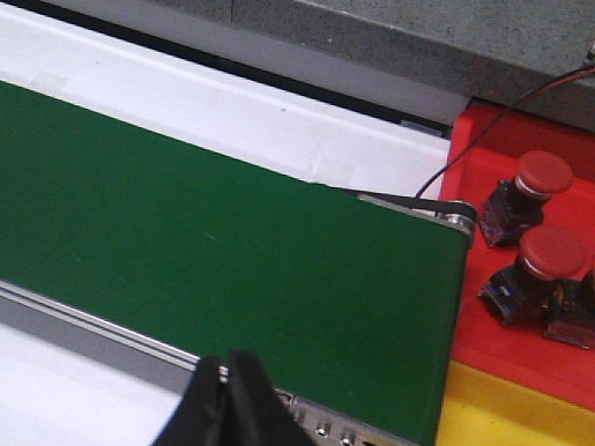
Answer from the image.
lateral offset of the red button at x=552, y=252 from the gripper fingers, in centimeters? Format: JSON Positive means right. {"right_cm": 20.2}
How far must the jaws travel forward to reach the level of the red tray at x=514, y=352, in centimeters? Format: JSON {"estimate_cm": 25.2}
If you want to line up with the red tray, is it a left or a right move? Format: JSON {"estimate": "right"}
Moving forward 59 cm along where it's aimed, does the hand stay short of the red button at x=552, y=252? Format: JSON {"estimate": false}
